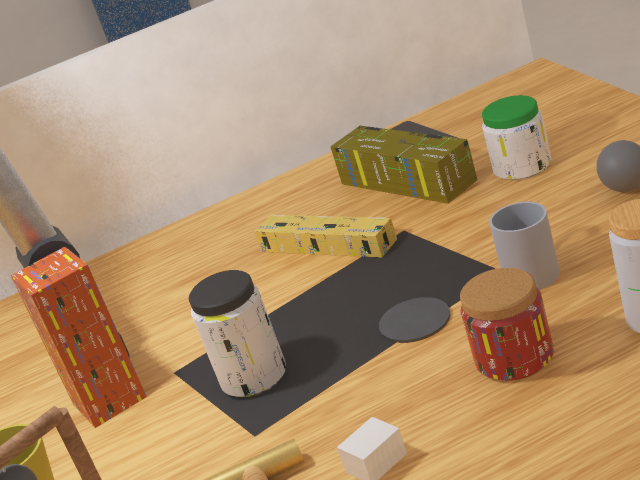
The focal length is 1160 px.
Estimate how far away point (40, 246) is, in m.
1.373
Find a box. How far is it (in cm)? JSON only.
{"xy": [79, 335], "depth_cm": 133.6}
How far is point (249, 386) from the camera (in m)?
1.330
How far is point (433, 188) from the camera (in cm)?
161.5
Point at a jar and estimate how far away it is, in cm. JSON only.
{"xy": [237, 333], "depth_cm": 129.7}
